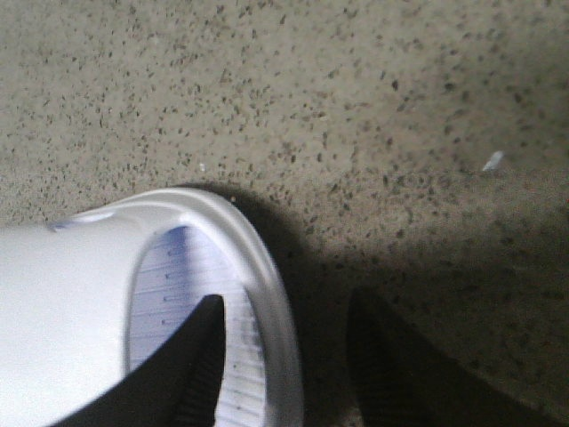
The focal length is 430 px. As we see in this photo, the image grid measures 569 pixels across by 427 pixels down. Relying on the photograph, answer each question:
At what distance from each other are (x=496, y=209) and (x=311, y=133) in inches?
2.51

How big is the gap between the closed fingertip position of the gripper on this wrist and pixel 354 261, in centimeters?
3.2

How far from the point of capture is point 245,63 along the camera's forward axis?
0.17m

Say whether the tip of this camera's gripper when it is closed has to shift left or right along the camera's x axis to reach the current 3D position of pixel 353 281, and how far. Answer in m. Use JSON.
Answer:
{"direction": "right", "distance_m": 0.020}

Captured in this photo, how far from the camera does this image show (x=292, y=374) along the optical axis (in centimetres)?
12.6

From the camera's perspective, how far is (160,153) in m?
0.19

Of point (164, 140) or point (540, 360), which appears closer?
point (540, 360)

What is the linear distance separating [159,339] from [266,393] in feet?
0.16

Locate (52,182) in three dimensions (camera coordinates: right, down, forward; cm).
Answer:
(-12.6, -1.2, 23.5)

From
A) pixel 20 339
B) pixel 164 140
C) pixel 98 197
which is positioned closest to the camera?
pixel 20 339

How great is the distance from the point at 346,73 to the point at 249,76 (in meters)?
0.04

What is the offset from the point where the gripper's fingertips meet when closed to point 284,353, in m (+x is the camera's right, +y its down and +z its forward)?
(-0.002, 0.011, 0.007)

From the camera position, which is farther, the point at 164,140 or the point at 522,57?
the point at 164,140

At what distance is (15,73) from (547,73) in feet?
0.94

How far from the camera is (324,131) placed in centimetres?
14.8

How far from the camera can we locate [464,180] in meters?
0.12

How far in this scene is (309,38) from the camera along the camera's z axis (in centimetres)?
15.6

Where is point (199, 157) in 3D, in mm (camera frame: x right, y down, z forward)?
(-36, -19, 178)

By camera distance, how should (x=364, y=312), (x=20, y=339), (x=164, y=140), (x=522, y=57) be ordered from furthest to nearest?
1. (x=164, y=140)
2. (x=20, y=339)
3. (x=522, y=57)
4. (x=364, y=312)

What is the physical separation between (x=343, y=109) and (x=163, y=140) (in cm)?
8.7

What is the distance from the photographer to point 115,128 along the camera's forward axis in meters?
0.21

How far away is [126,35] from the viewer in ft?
0.70

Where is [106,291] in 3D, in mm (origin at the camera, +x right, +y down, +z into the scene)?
(-56, 27, 134)

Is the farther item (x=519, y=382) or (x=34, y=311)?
(x=34, y=311)

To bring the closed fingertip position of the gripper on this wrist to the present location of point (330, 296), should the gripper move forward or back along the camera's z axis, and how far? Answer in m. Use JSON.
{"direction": "forward", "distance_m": 0.023}

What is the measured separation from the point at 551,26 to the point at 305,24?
0.08 meters

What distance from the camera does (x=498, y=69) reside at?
0.12 m
